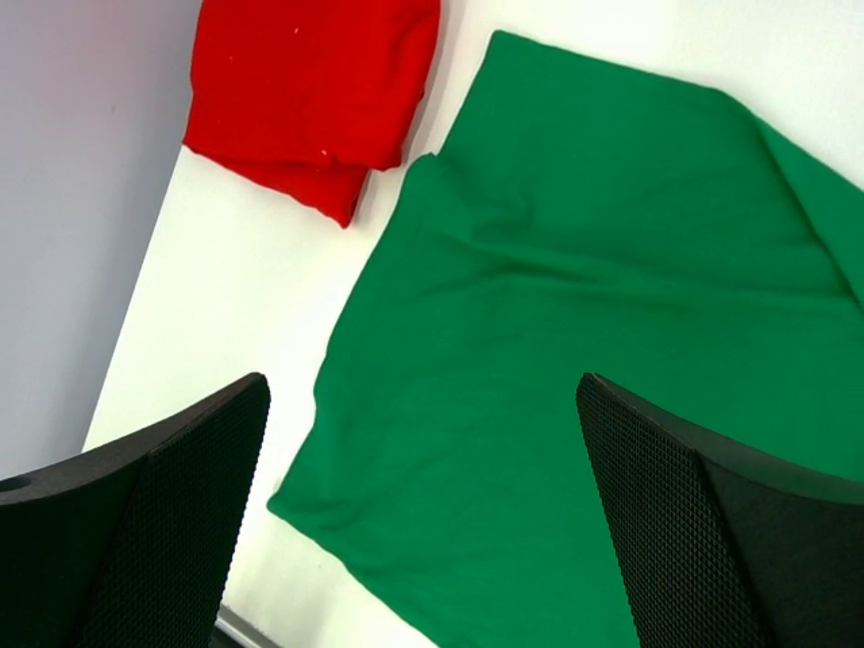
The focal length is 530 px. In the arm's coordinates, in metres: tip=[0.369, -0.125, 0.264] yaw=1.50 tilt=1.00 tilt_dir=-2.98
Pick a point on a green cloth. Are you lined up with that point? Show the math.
Green cloth: pixel (608, 219)
Where the gripper would land, going straight down: (538, 379)
Offset right in the image ≈ 0.051 m
Offset up in the image ≈ 0.112 m
Image right, in the arm's axes = (cos(yaw), sin(yaw)) = (cos(1.50), sin(1.50)) = (0.071, 0.997)
Image up, in the arm's axes = (-sin(yaw), cos(yaw)) = (-0.997, 0.071)
Move = offset right · image right + offset up · image up = 0.051 · (0.071, 0.997) + 0.112 · (-0.997, 0.071) = (-0.108, 0.059) m
Target = tip + move = (0.369, -0.125) + (-0.108, 0.059) = (0.261, -0.066) m
Distance to move = √((-0.108)² + 0.059²) = 0.123 m
Lined up (within 0.02 m)? 0.123 ≥ 0.02, so no
